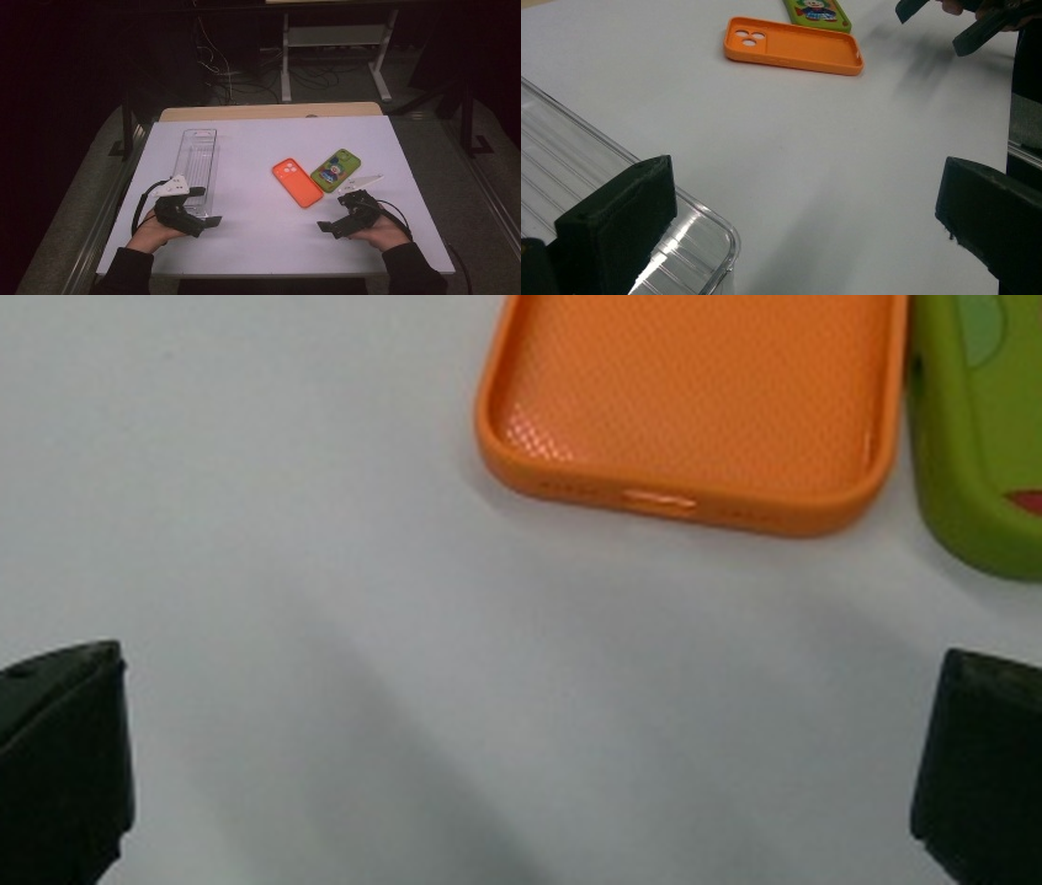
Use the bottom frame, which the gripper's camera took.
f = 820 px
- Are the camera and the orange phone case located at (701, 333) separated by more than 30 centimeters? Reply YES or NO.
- NO
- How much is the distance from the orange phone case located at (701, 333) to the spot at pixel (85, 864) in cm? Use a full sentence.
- The orange phone case located at (701, 333) and the spot at pixel (85, 864) are 15.0 centimeters apart.
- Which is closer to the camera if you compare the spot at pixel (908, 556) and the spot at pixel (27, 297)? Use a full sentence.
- Of the spot at pixel (27, 297) and the spot at pixel (908, 556), the one nearer the lens is the spot at pixel (908, 556).
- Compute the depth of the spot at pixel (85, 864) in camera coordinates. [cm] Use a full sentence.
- The spot at pixel (85, 864) appears at a camera distance of 7.1 centimeters.
